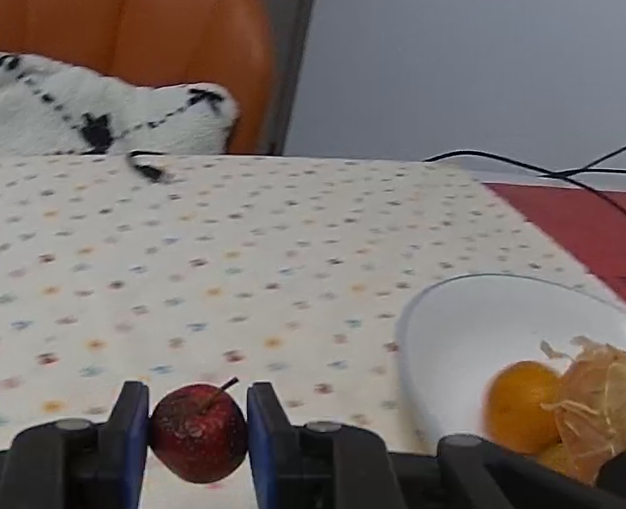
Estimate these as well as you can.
Input: Give me the depth of the orange chair at pixel (114, 16).
(a) 53cm
(b) 86cm
Output: (b) 86cm
Input: Estimate the real-world distance between the black-and-white cushion at pixel (54, 110) and the plate at pixel (465, 325).
(a) 111cm
(b) 62cm
(c) 198cm
Output: (b) 62cm
Input: Where along the depth axis is the plate at pixel (465, 325), counting from the camera?
(a) 33cm
(b) 126cm
(c) 52cm
(d) 81cm
Output: (a) 33cm
Input: checking depth order, the black-and-white cushion at pixel (54, 110) or the red cloth at pixel (592, 214) nearer the camera?
(a) the red cloth
(b) the black-and-white cushion
Output: (a) the red cloth
